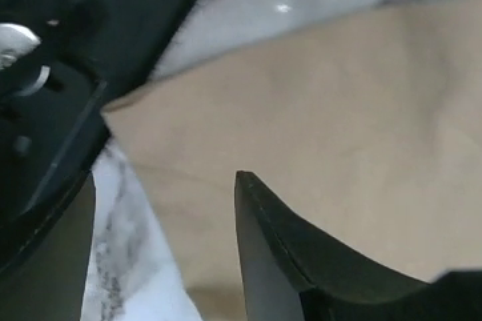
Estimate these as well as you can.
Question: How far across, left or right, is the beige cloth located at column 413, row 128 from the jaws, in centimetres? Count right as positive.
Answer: 9.9

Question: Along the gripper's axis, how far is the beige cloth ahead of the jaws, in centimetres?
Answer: 5.0

